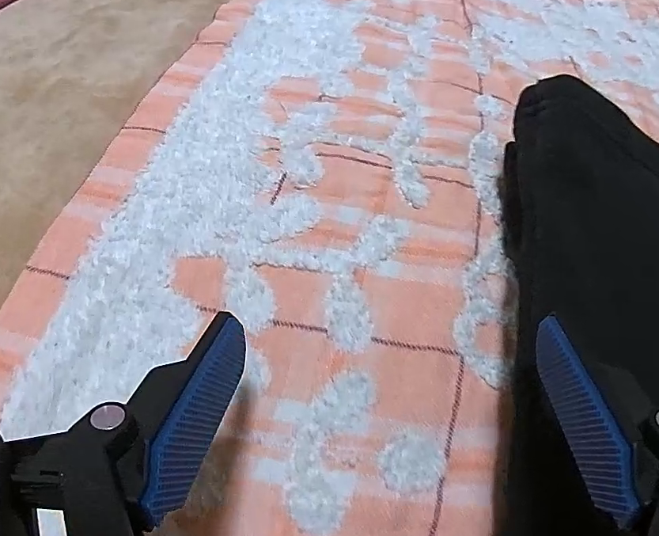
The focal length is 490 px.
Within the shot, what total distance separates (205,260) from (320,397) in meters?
0.062

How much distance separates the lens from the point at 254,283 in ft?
0.542

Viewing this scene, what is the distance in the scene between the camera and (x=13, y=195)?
175 millimetres

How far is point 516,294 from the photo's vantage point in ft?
0.567

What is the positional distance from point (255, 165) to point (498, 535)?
0.161 metres

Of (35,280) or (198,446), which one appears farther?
(35,280)

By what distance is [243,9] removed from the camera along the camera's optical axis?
10.27 inches

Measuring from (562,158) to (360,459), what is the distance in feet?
0.422

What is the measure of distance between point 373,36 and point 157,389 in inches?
9.28

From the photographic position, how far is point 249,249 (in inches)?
6.77

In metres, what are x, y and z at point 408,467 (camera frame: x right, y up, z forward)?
(0.022, -0.060, 0.136)

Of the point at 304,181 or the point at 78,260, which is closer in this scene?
the point at 78,260

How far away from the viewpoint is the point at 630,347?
135mm

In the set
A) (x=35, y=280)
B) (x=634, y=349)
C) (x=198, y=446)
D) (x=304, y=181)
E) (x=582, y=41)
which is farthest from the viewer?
(x=582, y=41)

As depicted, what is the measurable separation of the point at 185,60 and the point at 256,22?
54mm

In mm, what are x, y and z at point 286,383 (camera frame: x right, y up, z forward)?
(-14, -36, 148)

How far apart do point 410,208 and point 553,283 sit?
0.065 meters

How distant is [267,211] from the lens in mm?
181

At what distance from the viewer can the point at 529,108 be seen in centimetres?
17.9

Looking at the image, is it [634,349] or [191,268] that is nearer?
[634,349]

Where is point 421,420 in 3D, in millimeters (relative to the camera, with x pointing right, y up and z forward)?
(27, -48, 145)

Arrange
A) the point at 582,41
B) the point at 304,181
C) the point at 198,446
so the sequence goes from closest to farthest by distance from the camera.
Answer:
1. the point at 198,446
2. the point at 304,181
3. the point at 582,41

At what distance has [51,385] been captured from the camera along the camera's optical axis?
0.136 m
